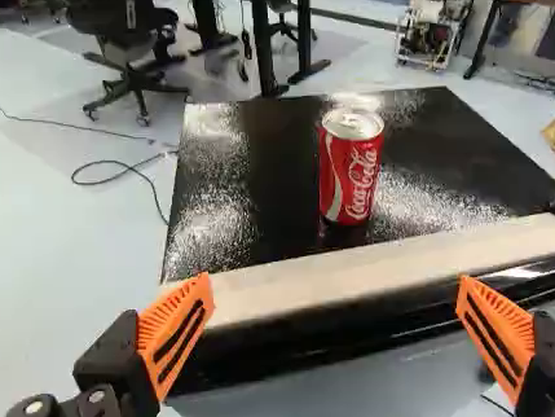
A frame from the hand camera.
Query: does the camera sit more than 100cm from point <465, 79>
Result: yes
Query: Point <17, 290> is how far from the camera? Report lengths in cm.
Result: about 126.8cm
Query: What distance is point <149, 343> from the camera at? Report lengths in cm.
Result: about 13.4cm
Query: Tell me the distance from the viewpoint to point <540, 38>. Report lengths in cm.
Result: about 241.0cm
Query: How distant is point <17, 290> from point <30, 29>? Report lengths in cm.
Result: about 365.8cm
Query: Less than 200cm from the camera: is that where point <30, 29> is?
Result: no
